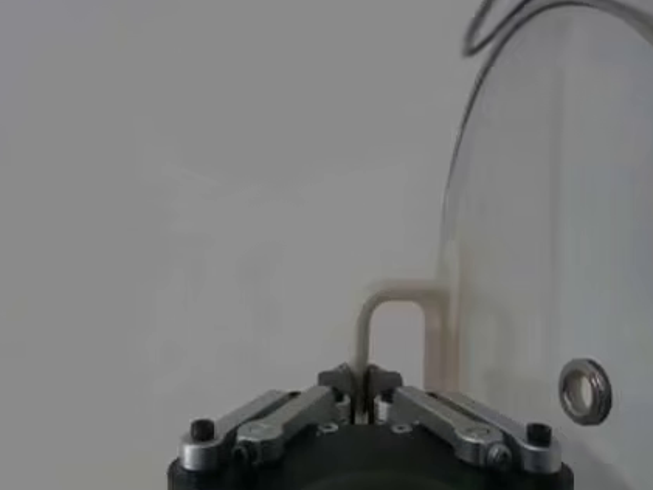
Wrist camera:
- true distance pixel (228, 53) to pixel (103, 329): 342 mm
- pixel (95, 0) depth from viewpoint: 558 mm
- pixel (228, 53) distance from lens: 549 mm
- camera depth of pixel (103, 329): 589 mm
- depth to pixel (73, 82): 568 mm
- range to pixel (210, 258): 571 mm
